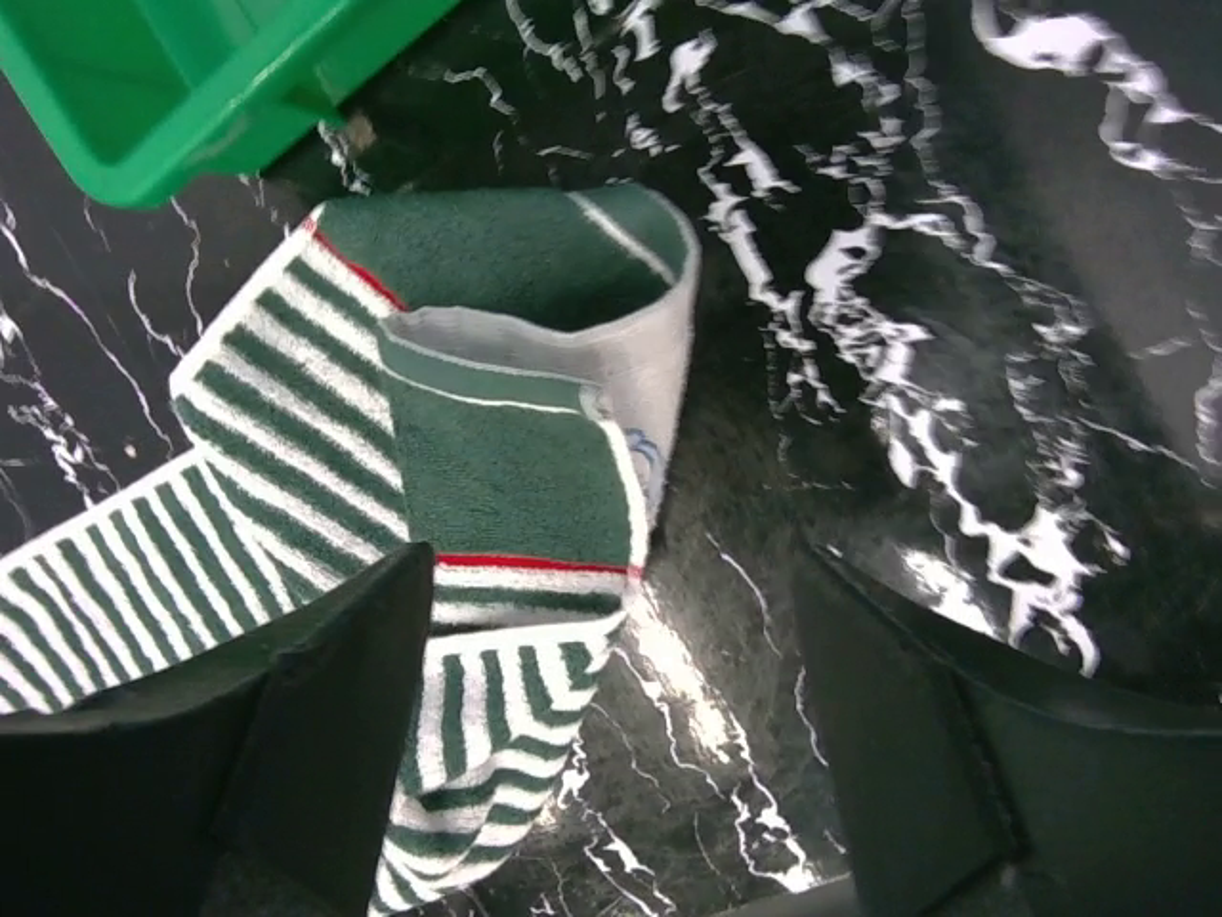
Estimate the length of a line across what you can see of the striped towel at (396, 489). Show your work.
True span ~ 17.3 cm
Edge pixels: (177, 371), (623, 613)
Apparent span = sqrt((623 - 177)**2 + (613 - 371)**2) = 507 px
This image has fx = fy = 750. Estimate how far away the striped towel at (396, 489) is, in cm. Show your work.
Depth = focal length * true span / apparent span = 750 * 17.3 / 507 = 25.6 cm
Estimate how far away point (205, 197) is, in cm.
27.9
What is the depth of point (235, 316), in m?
0.256
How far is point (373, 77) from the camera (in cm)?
25.4
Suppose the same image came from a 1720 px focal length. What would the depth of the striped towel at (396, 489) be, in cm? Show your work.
Depth = focal length * true span / apparent span = 1720 * 17.3 / 507 = 58.7 cm
